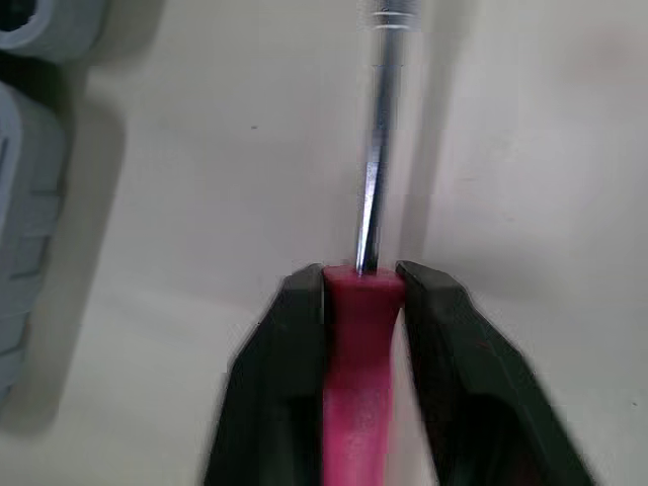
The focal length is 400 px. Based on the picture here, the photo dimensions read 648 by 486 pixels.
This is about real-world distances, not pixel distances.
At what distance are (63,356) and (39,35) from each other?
97 mm

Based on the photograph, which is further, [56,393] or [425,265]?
[56,393]

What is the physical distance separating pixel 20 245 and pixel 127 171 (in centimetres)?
3.8

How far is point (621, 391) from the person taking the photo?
10.1cm

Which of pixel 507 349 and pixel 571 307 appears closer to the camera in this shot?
pixel 507 349

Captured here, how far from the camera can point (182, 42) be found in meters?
0.12

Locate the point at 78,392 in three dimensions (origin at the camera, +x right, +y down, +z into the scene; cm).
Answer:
(-8.2, 4.9, 13.1)

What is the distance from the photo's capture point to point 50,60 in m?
0.12

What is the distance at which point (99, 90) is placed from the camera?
12.1 centimetres

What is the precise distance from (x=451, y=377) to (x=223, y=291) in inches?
3.01

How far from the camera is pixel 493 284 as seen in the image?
0.10 m

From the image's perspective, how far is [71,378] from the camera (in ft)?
0.43

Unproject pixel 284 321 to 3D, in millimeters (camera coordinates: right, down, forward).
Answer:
(-7, 14, 71)

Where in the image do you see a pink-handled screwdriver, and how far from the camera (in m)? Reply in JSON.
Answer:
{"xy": [360, 375], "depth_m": 0.094}

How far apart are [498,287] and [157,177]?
103 millimetres

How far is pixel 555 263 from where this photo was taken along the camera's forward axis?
0.333 ft

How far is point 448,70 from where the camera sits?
0.337 ft

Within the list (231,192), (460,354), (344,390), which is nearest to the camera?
(460,354)
